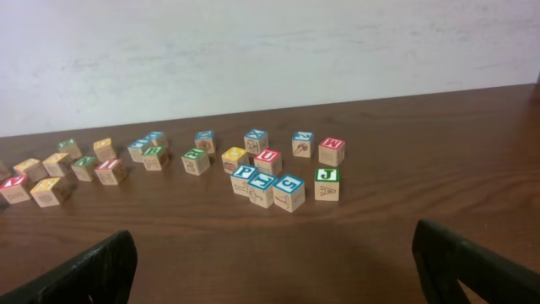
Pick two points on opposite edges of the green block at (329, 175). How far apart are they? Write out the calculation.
Physical size ≈ 2.8 cm
Edges: (315, 175), (338, 175)
Size in pixels = 338 - 315 = 23 px
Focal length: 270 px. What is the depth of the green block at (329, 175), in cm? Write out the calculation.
Depth = focal length × physical size / size in pixels = 270 × 2.8 / 23 = 32.9 cm
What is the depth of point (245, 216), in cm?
34.2
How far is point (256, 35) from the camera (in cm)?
54.1
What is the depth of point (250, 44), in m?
0.551
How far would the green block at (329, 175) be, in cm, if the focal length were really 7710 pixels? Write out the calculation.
Depth = focal length × physical size / size in pixels = 7710 × 2.8 / 23 = 938.6 cm
